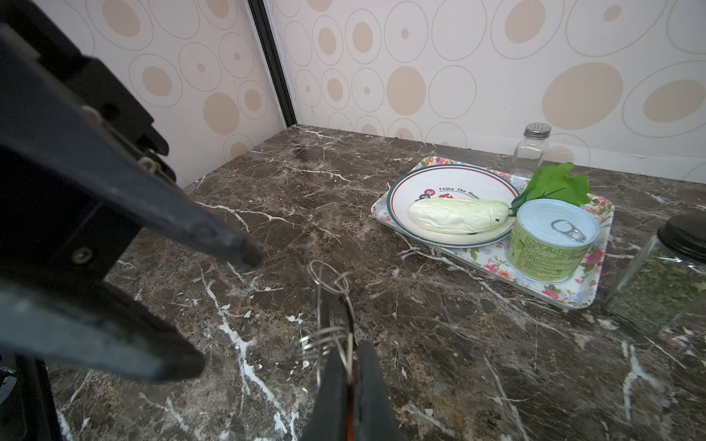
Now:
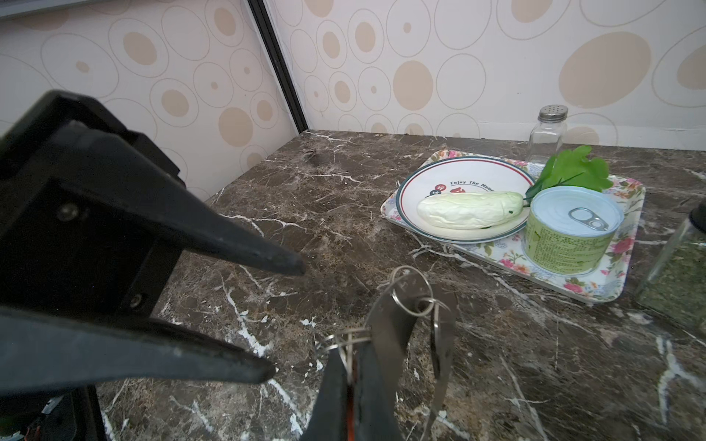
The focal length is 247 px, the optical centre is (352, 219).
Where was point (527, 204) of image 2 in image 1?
[513, 213]
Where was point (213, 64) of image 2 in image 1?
[201, 45]
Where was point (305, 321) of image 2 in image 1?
[291, 317]
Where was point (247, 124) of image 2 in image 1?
[233, 112]
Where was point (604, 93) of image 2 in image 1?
[581, 117]
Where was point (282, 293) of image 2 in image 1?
[267, 288]
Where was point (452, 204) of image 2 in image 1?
[443, 208]
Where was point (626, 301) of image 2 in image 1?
[596, 308]
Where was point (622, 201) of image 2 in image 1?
[594, 217]
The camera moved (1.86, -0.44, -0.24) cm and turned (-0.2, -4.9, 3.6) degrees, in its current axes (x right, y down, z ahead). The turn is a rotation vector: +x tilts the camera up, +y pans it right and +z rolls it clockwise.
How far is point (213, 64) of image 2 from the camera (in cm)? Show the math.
Same point in image 1: (201, 45)
Lens distortion: small, but non-square pixels can throw off triangulation
Depth by eye ≈ 65.9 cm
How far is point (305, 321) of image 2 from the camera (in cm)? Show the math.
Same point in image 1: (291, 317)
Lens distortion: small
Without the rotation = (291, 317) rotated by (0.2, 4.9, -3.6) degrees = (319, 317)
Parallax in x = 319 - 305 = 14 px
Pixels from centre = 319 - 352 = -33 px
Depth = (focal length * move right - pixels from centre * move ahead) / parallax = (247 * 1.86 - (-33) * (-0.24)) / 14 = (459.42 - 7.92) / 14 = 451.5 / 14 = 32.2 cm
